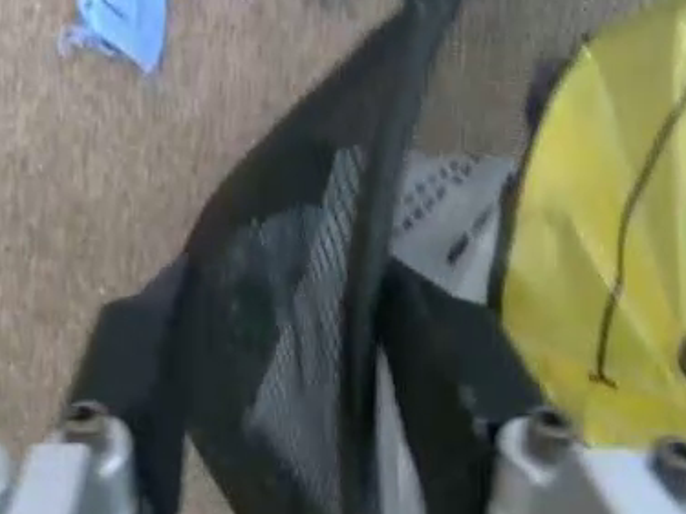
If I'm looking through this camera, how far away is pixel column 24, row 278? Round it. About 12 inches
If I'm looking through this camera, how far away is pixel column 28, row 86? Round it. About 13 inches
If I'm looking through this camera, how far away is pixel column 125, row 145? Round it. About 14 inches
